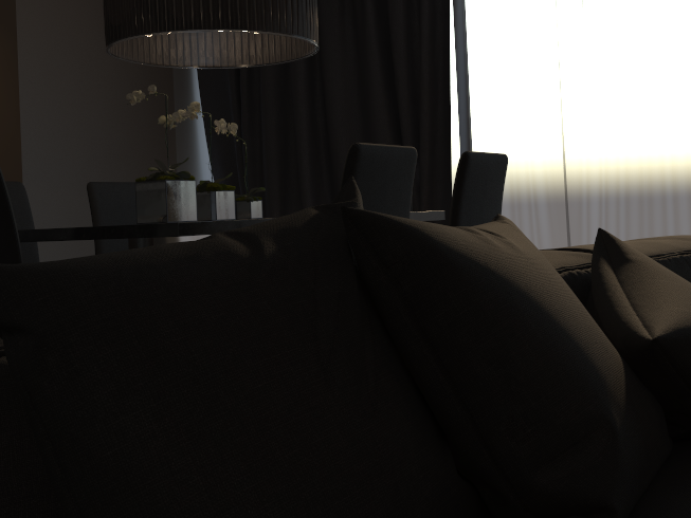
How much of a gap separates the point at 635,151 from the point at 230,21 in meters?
3.11

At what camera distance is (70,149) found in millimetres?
5690

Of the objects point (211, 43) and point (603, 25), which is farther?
point (603, 25)

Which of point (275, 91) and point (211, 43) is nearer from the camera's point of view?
point (211, 43)

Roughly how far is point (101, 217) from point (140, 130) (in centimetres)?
208

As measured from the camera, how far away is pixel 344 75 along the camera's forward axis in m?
6.16

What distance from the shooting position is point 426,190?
19.4ft

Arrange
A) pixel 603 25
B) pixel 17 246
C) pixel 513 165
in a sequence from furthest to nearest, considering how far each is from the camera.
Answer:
pixel 513 165 → pixel 603 25 → pixel 17 246

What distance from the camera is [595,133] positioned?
5.55 metres

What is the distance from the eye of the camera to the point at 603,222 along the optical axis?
18.3ft

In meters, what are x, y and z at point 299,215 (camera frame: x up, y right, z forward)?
(0.05, -0.05, 1.01)

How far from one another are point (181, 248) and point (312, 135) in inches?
215

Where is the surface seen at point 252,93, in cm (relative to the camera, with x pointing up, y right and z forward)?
(116, -65, 650)

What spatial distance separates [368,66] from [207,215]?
9.19 ft

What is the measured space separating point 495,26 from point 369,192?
136 inches

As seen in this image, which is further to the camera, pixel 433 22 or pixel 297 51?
pixel 433 22

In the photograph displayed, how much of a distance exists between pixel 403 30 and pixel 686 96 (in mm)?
1811

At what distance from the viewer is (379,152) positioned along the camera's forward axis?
2.71m

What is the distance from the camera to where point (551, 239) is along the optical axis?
18.9ft

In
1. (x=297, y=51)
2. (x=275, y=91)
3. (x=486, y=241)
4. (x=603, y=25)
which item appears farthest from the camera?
(x=275, y=91)

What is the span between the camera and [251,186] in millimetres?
6471

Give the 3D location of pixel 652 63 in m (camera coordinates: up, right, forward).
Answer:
(1.16, 1.83, 5.38)

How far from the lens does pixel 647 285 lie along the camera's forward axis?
4.30 feet
